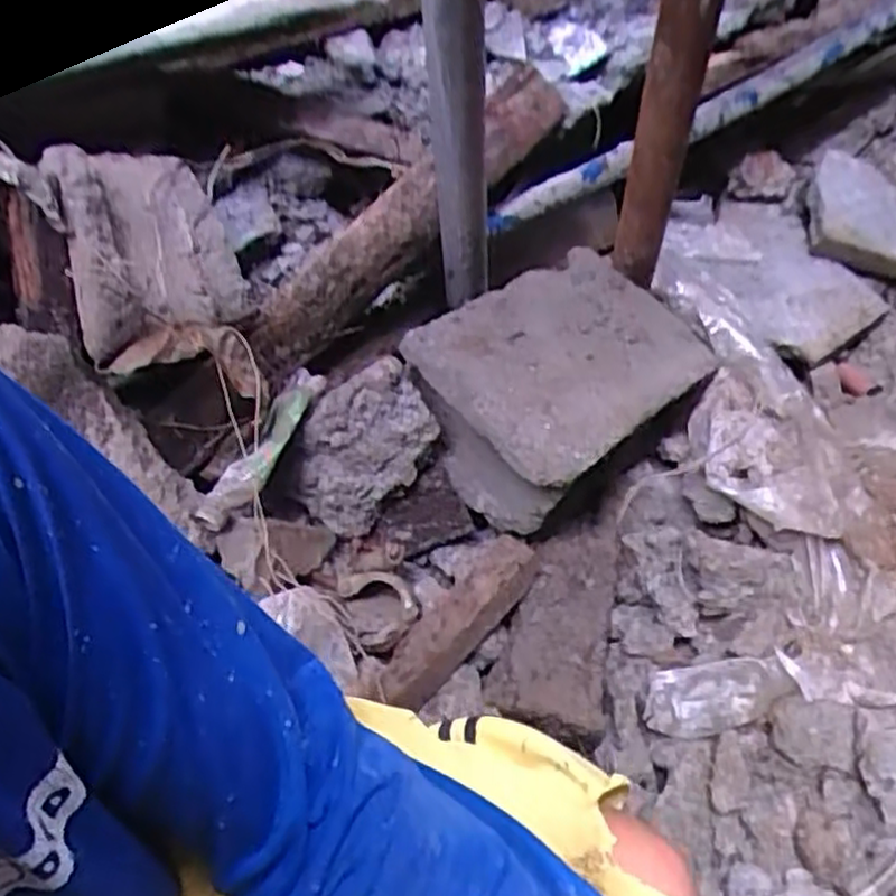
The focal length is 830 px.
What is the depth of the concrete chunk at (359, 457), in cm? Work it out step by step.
Edge pixels: (417, 390), (307, 511)
Real size: about 16.6 cm
Size in pixels = sqrt((417 - 307)^2 + (511 - 390)^2) = 164 px
Depth = focal length * real size / size in pixels = 830 * 16.6 / 164 = 84.0 cm
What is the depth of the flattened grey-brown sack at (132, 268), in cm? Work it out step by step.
Edge pixels: (51, 146), (107, 362)
Real size: about 21.5 cm
Size in pixels = sqrt((107 - 51)^2 + (362 - 146)^2) = 223 px
Depth = focal length * real size / size in pixels = 830 * 21.5 / 223 = 80.0 cm
